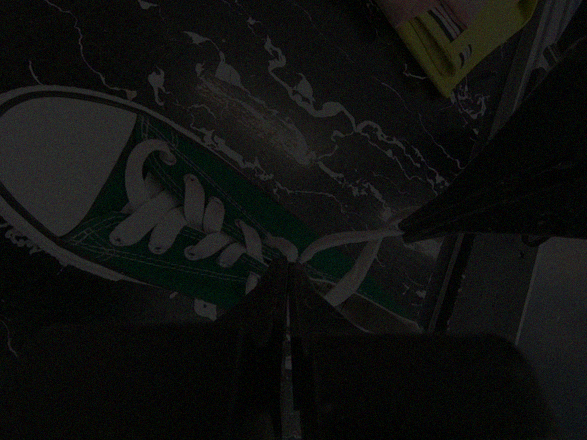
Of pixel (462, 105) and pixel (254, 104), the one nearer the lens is pixel (254, 104).
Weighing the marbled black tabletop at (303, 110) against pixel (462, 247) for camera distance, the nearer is the marbled black tabletop at (303, 110).
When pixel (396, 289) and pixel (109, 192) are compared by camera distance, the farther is pixel (396, 289).
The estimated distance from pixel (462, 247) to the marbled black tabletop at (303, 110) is 22.9 cm.
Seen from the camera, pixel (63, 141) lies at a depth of 16.0 cm.
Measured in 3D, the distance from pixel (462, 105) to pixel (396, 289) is 21.0 cm.
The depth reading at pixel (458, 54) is 32.0 cm.
